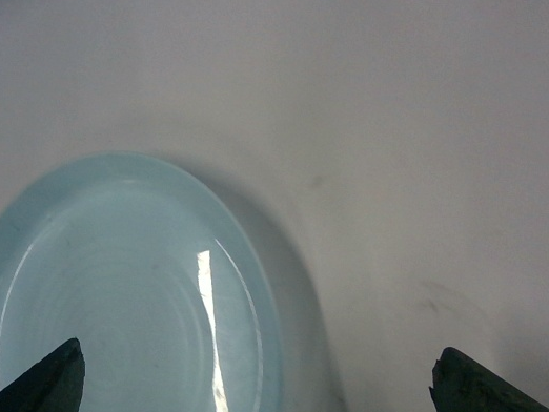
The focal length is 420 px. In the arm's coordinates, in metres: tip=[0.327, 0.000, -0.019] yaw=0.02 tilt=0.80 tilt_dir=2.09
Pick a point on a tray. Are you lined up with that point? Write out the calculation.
Tray: pixel (118, 335)
Going straight down, the gripper lands at: (316, 345)
Offset right in the image ~ -0.089 m
Offset up in the image ~ 0.001 m
Image right, in the arm's axes = (cos(yaw), sin(yaw)) = (cos(0.02), sin(0.02)) = (1.000, 0.020)
Image up, in the arm's axes = (-sin(yaw), cos(yaw)) = (-0.020, 1.000)
Move = offset right * image right + offset up * image up = -0.089 * (1.000, 0.020) + 0.001 * (-0.020, 1.000) = (-0.089, -0.001) m
Goal = tip + move = (0.327, 0.000) + (-0.089, -0.001) = (0.238, -0.001) m
Length of the move = sqrt((-0.089)**2 + (-0.001)**2) = 0.089 m
Lined up (within 0.02 m)? 0.089 >= 0.02, so no
